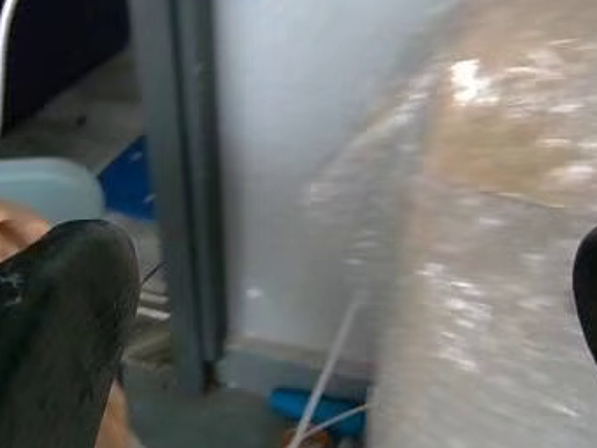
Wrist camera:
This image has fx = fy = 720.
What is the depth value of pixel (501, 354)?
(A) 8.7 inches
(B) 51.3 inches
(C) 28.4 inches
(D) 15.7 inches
(A)
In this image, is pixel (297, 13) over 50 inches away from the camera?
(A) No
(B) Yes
(A)
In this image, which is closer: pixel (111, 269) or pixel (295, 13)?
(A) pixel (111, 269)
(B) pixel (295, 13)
(A)
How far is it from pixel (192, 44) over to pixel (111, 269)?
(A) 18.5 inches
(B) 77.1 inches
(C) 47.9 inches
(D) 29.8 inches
(D)
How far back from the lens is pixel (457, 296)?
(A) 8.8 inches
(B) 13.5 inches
(A)
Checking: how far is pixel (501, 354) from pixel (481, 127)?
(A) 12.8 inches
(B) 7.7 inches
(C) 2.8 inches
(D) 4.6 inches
(C)
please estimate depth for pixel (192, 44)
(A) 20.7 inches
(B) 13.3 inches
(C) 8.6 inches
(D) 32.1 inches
(D)
